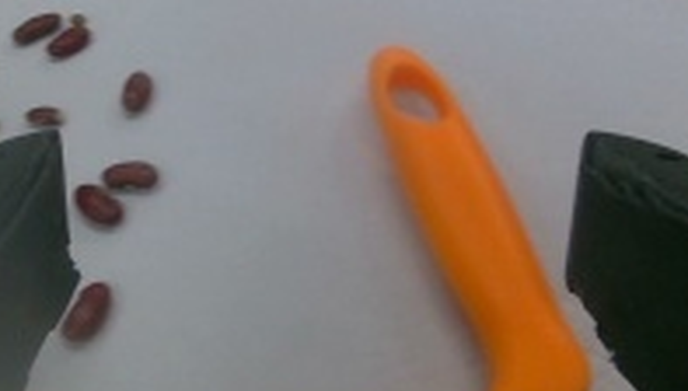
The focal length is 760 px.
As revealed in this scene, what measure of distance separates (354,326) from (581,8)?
0.485 feet

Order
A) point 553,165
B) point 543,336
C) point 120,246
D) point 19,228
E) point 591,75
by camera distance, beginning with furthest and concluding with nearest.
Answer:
point 591,75 > point 553,165 > point 120,246 > point 543,336 > point 19,228

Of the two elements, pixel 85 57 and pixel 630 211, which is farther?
pixel 85 57

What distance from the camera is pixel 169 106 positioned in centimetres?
22.8

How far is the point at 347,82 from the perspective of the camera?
0.784ft

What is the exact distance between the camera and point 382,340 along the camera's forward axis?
184 millimetres

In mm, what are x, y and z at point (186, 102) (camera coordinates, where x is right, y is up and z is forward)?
(-49, 29, 230)

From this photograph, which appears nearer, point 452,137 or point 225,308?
point 225,308

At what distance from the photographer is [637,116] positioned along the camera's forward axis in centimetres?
23.5

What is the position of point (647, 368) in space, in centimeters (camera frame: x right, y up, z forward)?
(3.2, -1.8, 8.7)

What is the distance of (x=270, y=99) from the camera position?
232mm

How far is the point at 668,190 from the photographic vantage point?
0.274ft

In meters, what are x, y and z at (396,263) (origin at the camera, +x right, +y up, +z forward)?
(0.012, -0.017, 0.197)

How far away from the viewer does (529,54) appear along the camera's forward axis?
0.251 meters

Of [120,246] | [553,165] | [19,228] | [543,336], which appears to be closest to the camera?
[19,228]

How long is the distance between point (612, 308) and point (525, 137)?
5.58 inches

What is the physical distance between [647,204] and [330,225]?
0.126 m

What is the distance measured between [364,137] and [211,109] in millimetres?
47

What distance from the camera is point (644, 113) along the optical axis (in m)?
0.236

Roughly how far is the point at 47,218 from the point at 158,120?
14.5cm

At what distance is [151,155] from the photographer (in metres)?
0.215

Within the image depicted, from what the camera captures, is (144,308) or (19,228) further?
(144,308)

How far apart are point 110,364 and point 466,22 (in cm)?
16.1
